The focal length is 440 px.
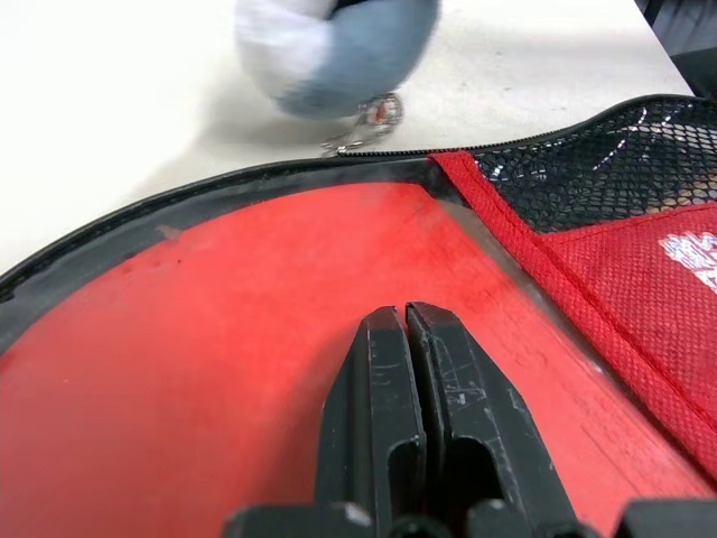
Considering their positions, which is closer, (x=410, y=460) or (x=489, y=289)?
(x=410, y=460)

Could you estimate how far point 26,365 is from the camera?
0.101m

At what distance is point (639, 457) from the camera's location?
0.088 metres

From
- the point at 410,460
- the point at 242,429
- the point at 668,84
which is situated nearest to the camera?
the point at 410,460

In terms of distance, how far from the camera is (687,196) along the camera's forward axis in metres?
0.132

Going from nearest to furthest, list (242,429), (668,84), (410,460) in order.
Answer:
(410,460), (242,429), (668,84)

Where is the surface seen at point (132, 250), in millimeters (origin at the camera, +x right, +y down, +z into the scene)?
(-62, -6, 121)

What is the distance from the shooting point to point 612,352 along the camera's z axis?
0.100m

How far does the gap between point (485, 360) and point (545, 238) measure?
6.3cm

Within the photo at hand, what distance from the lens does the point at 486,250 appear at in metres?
0.121

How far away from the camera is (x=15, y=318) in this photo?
4.22 inches

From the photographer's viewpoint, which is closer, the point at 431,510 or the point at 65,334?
the point at 431,510

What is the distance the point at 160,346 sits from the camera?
0.104 meters

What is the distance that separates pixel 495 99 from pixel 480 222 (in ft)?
0.397

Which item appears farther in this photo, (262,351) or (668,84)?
(668,84)

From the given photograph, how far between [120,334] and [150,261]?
0.022 metres

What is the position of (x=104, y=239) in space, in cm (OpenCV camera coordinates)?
(-7.0, -1.0, 12.1)

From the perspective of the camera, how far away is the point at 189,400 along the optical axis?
0.312ft

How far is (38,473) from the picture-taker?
3.45 inches

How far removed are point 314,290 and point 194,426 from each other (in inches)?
1.65

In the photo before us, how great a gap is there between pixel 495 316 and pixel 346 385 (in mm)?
50

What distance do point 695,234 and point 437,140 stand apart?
0.344 ft

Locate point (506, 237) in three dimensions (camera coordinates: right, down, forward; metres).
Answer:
(0.041, -0.010, 0.122)
